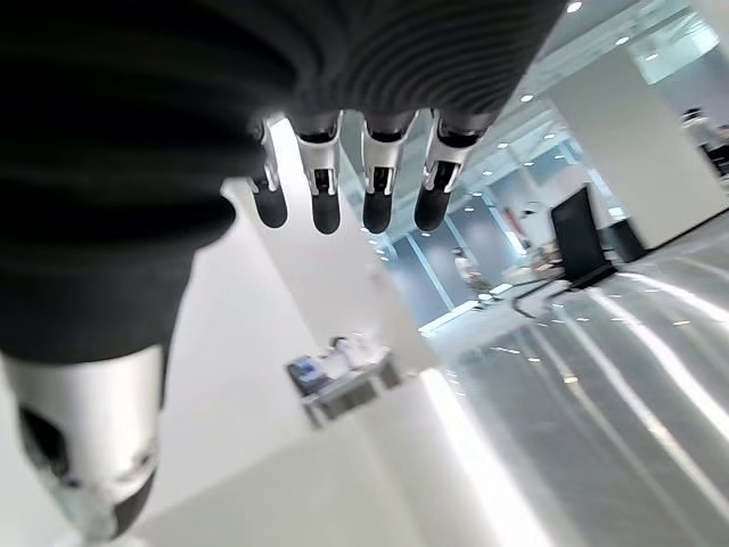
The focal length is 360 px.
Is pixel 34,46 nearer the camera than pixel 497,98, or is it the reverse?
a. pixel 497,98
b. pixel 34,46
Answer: b. pixel 34,46
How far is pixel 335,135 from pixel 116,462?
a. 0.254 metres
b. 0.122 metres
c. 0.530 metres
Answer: b. 0.122 metres
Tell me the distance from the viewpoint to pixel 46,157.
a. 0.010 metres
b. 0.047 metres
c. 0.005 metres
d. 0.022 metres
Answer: b. 0.047 metres
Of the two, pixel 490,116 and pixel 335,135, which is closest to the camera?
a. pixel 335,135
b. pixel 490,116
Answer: b. pixel 490,116
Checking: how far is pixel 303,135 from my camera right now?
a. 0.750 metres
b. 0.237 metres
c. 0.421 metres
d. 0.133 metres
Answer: d. 0.133 metres
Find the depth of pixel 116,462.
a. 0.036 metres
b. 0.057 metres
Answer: b. 0.057 metres
